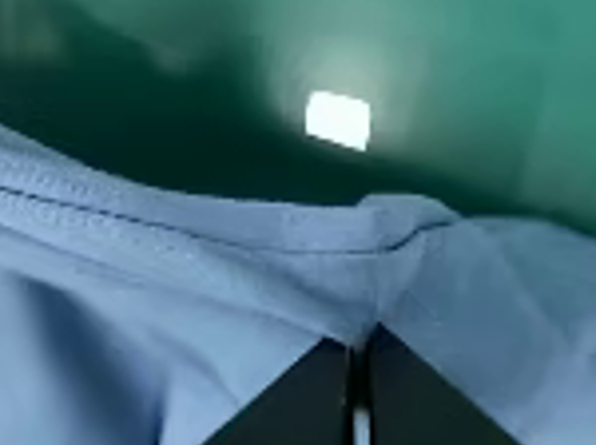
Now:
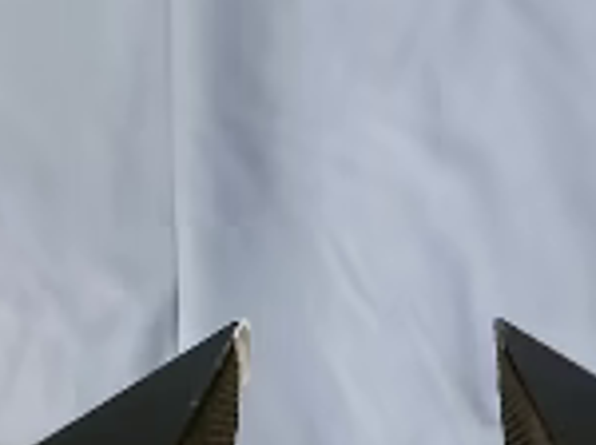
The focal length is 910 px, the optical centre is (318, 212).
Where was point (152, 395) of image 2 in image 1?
on the gripper
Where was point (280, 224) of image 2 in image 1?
hidden
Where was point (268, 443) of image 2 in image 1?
out of view
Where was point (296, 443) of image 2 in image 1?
out of view
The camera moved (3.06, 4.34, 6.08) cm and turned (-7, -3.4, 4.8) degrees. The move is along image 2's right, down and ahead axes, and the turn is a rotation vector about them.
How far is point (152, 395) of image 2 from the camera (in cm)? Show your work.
Match in image 1: it moves with the camera, so can't triangulate
Estimated depth ~ 13.3 cm
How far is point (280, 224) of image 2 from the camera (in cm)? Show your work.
Match in image 1: hidden, so can't triangulate
Estimated depth ~ 38.3 cm
